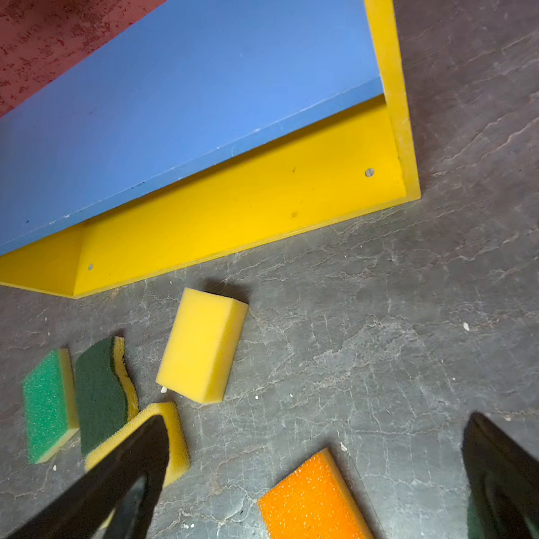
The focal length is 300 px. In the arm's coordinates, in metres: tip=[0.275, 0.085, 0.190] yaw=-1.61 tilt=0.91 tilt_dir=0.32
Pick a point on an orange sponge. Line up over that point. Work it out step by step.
Orange sponge: pixel (308, 508)
Going straight down, the gripper lands at: (402, 408)
Offset right in the picture ≈ -0.075 m
Offset up in the picture ≈ -0.068 m
Picture right, in the arm's axes = (cos(yaw), sin(yaw)) = (cos(-1.61), sin(-1.61)) = (-0.039, -0.999)
Picture up, in the arm's axes = (-sin(yaw), cos(yaw)) = (0.999, -0.039)
Move = offset right · picture right + offset up · picture up = -0.075 · (-0.039, -0.999) + (-0.068) · (0.999, -0.039) = (-0.065, 0.078) m
New position = tip + move = (0.275, 0.085) + (-0.065, 0.078) = (0.210, 0.163) m
Distance to move = √((-0.065)² + 0.078²) = 0.102 m
Already lined up (within 0.02 m)? 0.102 ≥ 0.02, so no
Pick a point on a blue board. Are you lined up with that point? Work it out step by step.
Blue board: pixel (218, 75)
Going straight down, the gripper lands at: (402, 408)
Offset right in the picture ≈ -0.090 m
Offset up in the picture ≈ 0.221 m
Picture right, in the arm's axes = (cos(yaw), sin(yaw)) = (cos(-1.61), sin(-1.61)) = (-0.039, -0.999)
Picture up, in the arm's axes = (-sin(yaw), cos(yaw)) = (0.999, -0.039)
Move = offset right · picture right + offset up · picture up = -0.090 · (-0.039, -0.999) + 0.221 · (0.999, -0.039) = (0.224, 0.081) m
New position = tip + move = (0.275, 0.085) + (0.224, 0.081) = (0.499, 0.166) m
Distance to move = √(0.224² + 0.081²) = 0.238 m
Lined up (within 0.02 m)? 0.238 ≥ 0.02, so no
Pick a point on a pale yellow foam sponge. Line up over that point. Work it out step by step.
Pale yellow foam sponge: pixel (209, 317)
Going straight down, the gripper lands at: (402, 408)
Offset right in the picture ≈ -0.181 m
Offset up in the picture ≈ 0.078 m
Picture right, in the arm's axes = (cos(yaw), sin(yaw)) = (cos(-1.61), sin(-1.61)) = (-0.039, -0.999)
Picture up, in the arm's axes = (-sin(yaw), cos(yaw)) = (0.999, -0.039)
Move = offset right · picture right + offset up · picture up = -0.181 · (-0.039, -0.999) + 0.078 · (0.999, -0.039) = (0.085, 0.178) m
New position = tip + move = (0.275, 0.085) + (0.085, 0.178) = (0.360, 0.263) m
Distance to move = √(0.085² + 0.178²) = 0.197 m
Already lined up (within 0.02 m)? 0.197 ≥ 0.02, so no
